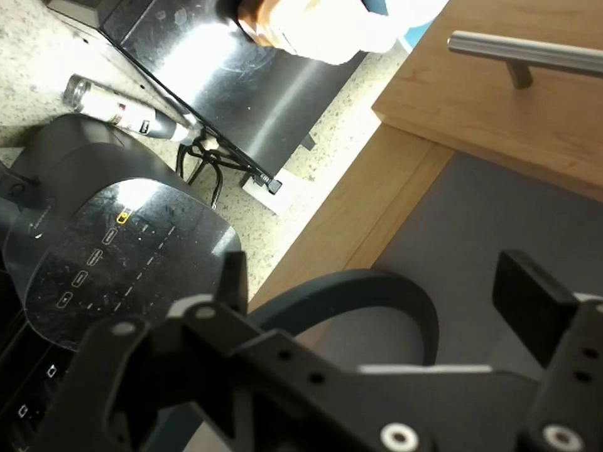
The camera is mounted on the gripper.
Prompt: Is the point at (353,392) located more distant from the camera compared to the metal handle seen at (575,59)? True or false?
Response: False

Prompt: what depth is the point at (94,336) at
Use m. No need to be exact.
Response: Depth: 0.10 m.

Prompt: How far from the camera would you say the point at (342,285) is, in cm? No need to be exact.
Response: 26 cm from the camera.

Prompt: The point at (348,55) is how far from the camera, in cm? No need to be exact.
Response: Close to 47 cm.

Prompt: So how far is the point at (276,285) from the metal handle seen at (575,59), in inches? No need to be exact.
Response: My estimate is 9 in.

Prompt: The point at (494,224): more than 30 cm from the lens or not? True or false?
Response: True

